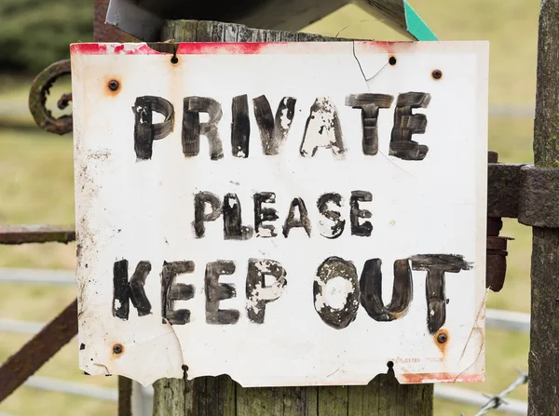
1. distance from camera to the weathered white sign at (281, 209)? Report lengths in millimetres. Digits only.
758
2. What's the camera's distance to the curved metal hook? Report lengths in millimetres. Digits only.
922
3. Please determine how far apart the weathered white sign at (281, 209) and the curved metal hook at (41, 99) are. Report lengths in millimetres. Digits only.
280
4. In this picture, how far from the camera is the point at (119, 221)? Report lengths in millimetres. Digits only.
761
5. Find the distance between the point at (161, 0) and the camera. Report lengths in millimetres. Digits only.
811
